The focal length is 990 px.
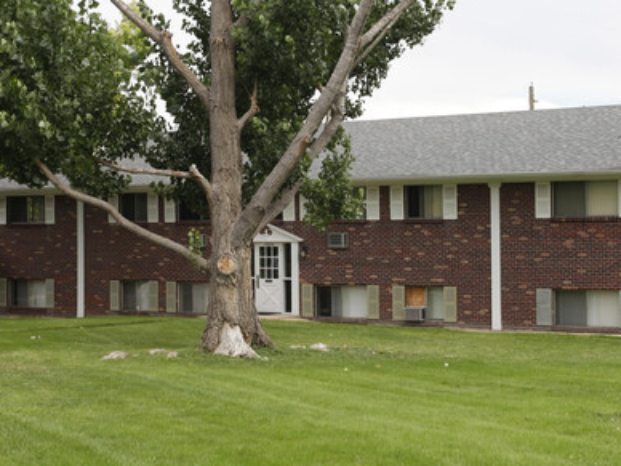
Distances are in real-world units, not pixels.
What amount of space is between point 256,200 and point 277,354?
2.79m

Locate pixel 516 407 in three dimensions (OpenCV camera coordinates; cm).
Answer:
(236, 200, 1122)

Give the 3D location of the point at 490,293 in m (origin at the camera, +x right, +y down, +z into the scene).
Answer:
(4.70, 1.59, 25.63)

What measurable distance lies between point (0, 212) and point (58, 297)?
3792 millimetres

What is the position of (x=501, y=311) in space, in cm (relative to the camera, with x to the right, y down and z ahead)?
(496, 204, 2544)

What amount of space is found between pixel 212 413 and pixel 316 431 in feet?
5.28

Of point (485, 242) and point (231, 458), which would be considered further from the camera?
point (485, 242)

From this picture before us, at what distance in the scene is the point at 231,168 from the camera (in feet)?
61.3

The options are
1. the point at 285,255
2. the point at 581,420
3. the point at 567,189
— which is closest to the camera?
the point at 581,420

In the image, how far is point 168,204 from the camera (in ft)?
102

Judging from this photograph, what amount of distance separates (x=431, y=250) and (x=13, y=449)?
18498mm

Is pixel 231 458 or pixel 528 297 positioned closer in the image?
pixel 231 458

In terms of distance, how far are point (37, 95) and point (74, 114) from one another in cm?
92

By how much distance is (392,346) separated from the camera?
2076 centimetres

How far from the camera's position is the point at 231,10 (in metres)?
18.8

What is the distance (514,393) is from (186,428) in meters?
4.65

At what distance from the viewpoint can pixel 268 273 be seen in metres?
29.6

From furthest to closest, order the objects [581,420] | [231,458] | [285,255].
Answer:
[285,255] > [581,420] > [231,458]

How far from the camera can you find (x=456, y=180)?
25.6m

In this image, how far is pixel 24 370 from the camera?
603 inches

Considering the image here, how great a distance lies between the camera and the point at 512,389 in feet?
42.4

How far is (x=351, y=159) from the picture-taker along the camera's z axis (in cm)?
1980
